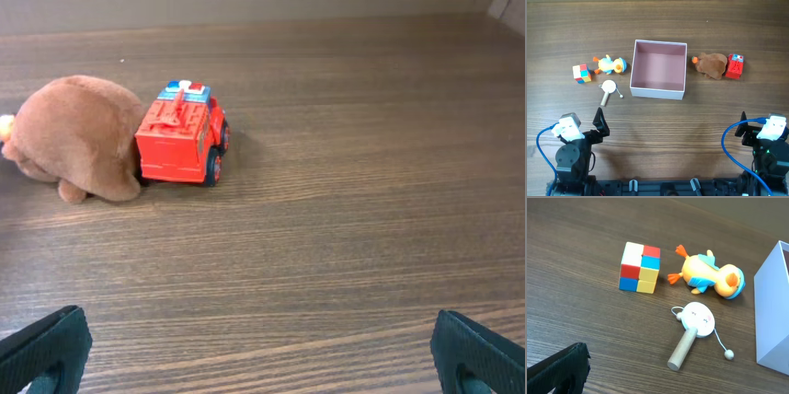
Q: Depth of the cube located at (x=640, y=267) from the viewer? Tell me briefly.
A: 274 millimetres, roughly.
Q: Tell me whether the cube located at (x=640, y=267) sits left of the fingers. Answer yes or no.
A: Yes
